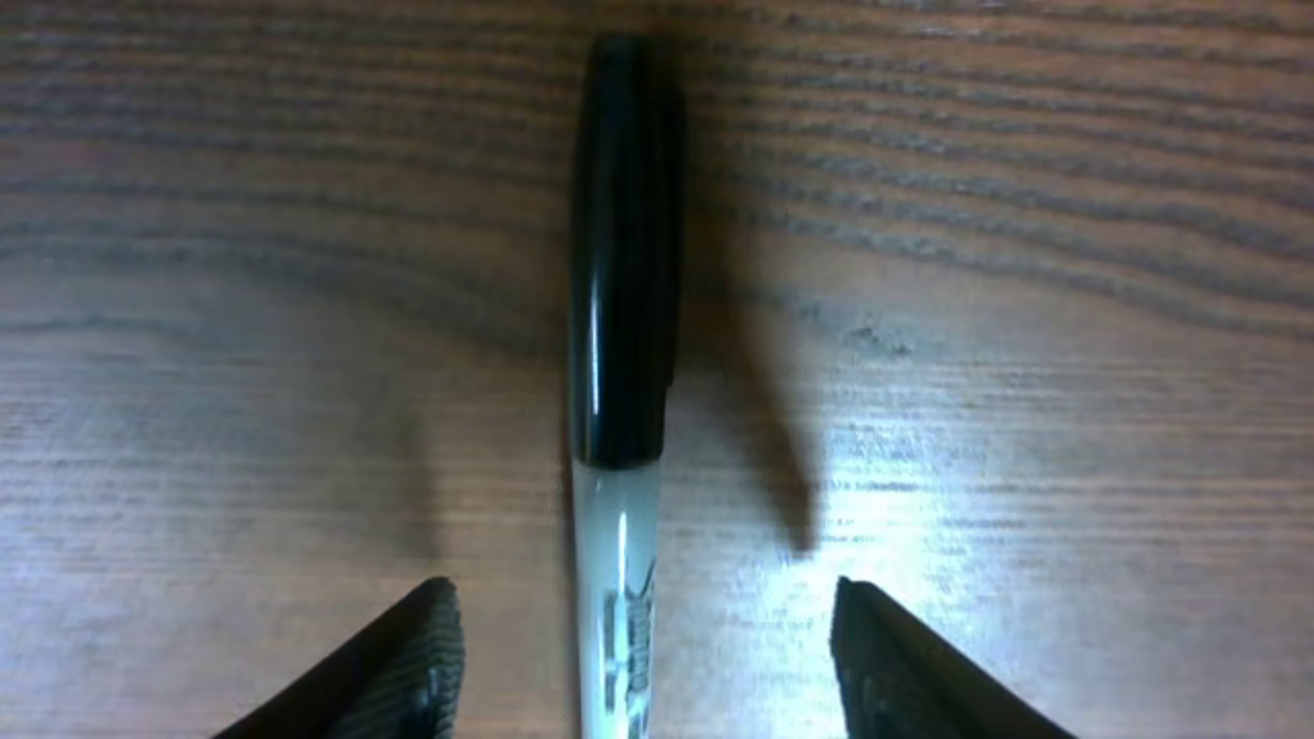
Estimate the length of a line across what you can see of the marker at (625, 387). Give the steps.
Physical size ≈ 1.2 cm
Edge pixels: (570, 386), (666, 388)
Apparent size = √((666 - 570)² + (388 - 386)²) = 96 px
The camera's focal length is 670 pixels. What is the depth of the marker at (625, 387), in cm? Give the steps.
Distance = focal length × physical size / apparent size = 670 × 1.2 / 96 = 8.4 cm
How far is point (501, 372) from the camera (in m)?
0.095
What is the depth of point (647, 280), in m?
0.080
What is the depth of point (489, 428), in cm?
9.8
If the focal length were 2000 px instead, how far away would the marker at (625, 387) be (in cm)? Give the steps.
Distance = focal length × physical size / apparent size = 2000 × 1.2 / 96 = 25.0 cm
